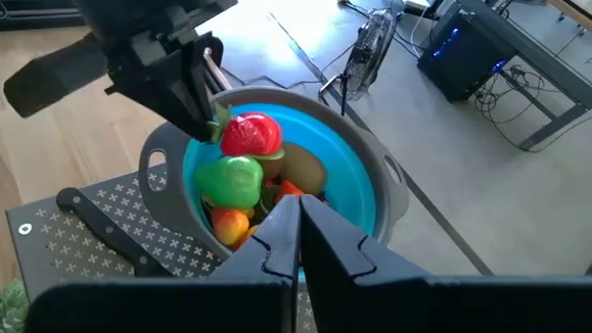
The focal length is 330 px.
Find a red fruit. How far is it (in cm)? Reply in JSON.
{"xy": [252, 137], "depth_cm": 30.3}
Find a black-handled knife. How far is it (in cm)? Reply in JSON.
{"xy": [73, 201], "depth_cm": 27.9}
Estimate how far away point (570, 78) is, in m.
2.286
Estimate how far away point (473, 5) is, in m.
2.532
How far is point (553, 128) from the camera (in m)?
2.494
